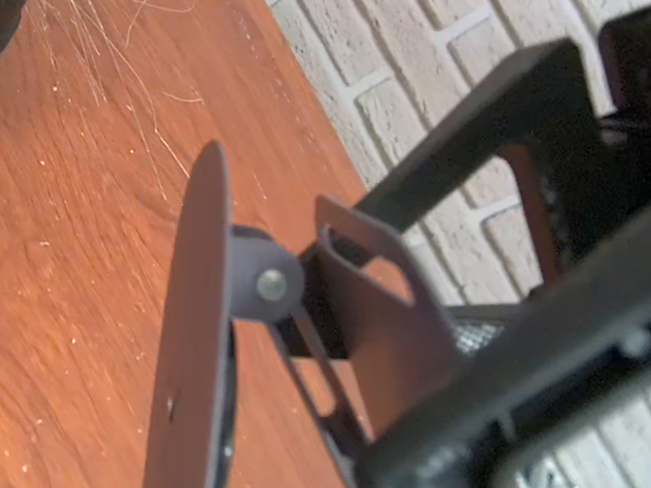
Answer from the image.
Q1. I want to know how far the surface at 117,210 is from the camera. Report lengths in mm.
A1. 308 mm

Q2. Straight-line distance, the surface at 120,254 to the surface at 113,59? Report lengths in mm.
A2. 122 mm

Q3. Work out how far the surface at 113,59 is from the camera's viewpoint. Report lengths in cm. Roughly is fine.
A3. 35 cm

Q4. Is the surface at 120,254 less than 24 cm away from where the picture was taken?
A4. No

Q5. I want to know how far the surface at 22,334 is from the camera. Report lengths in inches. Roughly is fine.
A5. 9 in

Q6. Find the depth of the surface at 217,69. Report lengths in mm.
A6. 454 mm

